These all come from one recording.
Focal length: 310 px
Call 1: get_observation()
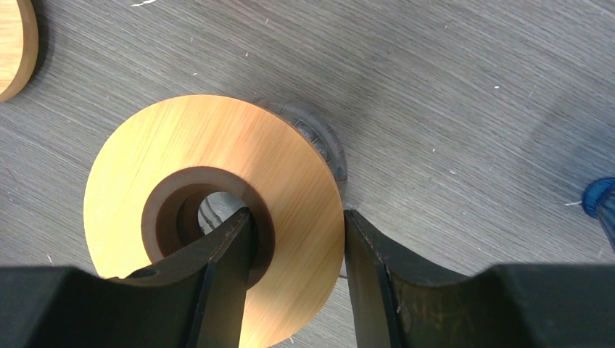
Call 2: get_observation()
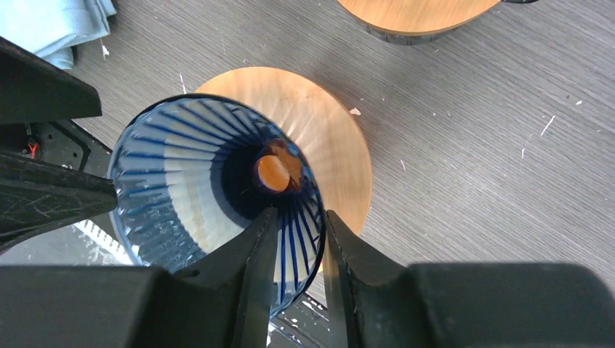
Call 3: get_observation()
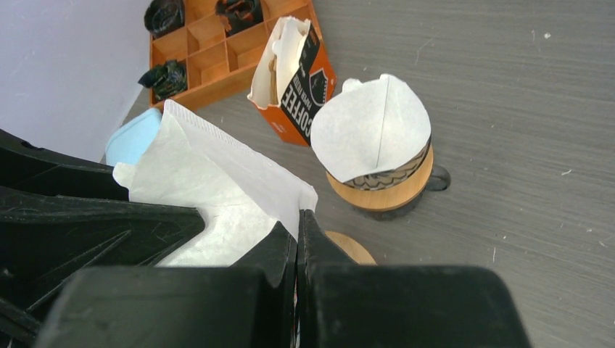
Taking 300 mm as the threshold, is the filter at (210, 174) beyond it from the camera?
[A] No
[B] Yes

A

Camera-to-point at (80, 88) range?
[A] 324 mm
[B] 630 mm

B

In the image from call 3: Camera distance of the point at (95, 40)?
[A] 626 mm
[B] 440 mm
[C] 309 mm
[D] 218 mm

A

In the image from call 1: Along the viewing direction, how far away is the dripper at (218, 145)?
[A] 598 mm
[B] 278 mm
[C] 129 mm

C

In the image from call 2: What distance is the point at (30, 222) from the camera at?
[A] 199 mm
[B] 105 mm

B

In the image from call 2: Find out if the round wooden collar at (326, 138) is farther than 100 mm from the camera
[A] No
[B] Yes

B

